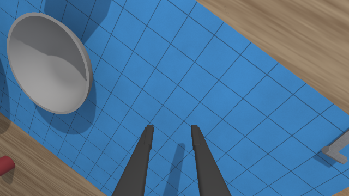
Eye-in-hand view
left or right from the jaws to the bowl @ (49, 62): left
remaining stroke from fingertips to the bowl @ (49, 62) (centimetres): 7.5
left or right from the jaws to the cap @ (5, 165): left
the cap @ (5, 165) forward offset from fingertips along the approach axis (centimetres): 5.3
